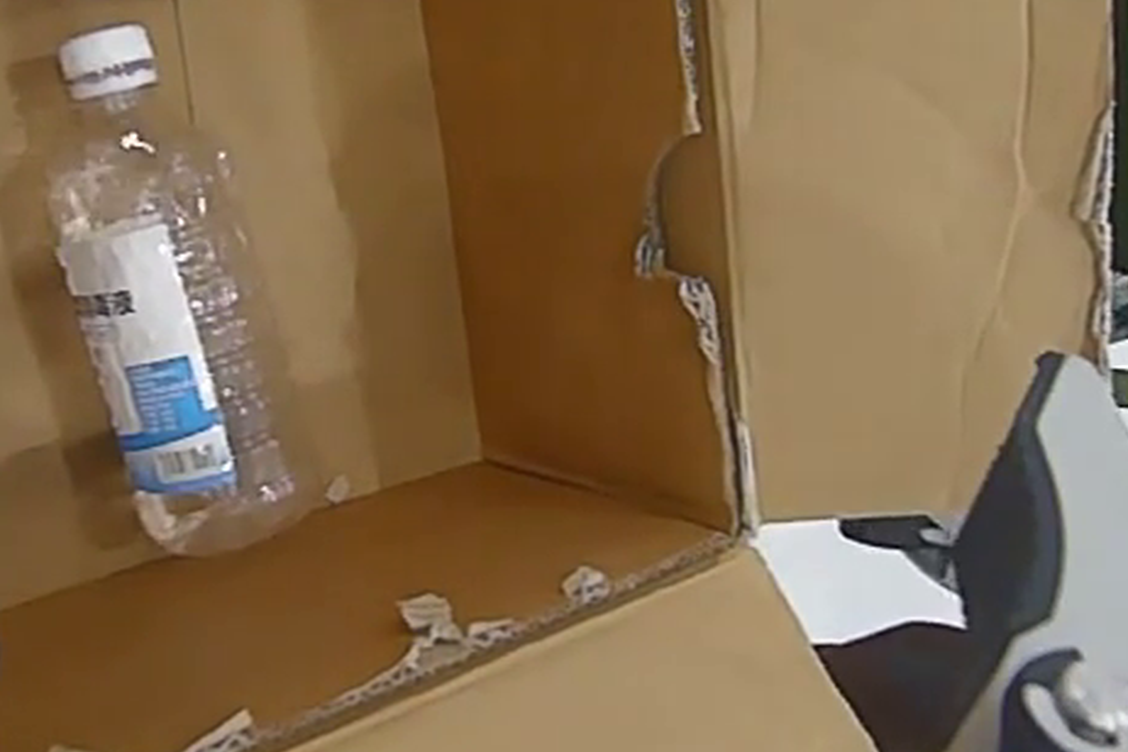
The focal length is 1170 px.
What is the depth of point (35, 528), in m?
0.419
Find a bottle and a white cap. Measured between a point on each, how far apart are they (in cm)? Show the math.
Bottle: at (140, 201), depth ≈ 38.0 cm
White cap: at (118, 57), depth ≈ 38.6 cm
Offset across the image ≈ 4.9 cm
Depth offset = 38.6 − 38.0 = 0.6 cm
Straight-line distance = √(offset across the image² + depth offset²) = √(4.9² + 0.6²) = 4.9 cm
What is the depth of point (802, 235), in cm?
39.1
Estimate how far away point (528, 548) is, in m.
0.411
